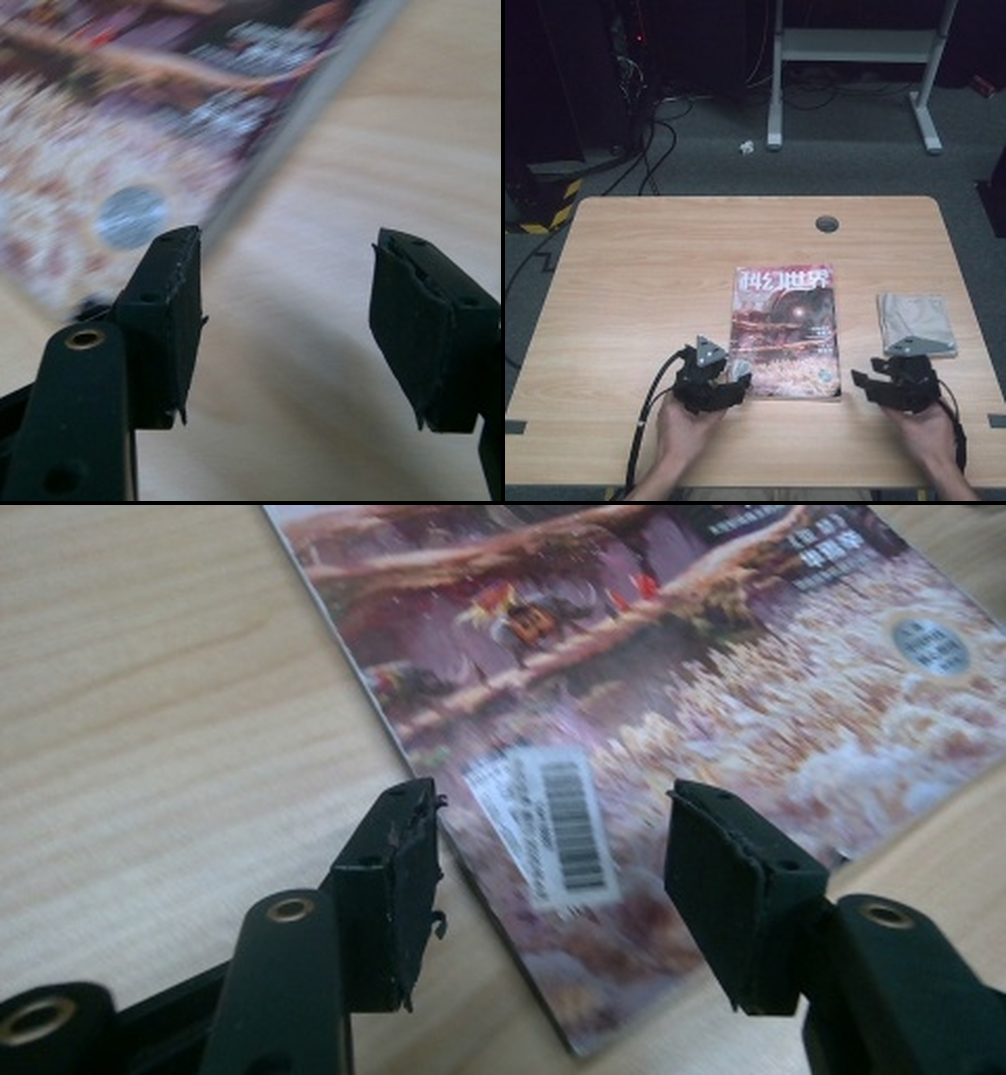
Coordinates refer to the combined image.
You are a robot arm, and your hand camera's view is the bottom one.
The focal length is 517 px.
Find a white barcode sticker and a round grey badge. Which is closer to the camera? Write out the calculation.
White barcode sticker: at (558, 826), depth: about 12.6 cm
Round grey badge: at (933, 646), depth: about 17.6 cm
Depths: 12.6 < 17.6
Closer to the camera: white barcode sticker
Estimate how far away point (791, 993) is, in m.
0.064
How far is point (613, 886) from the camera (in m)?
0.121
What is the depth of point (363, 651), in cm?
14.3
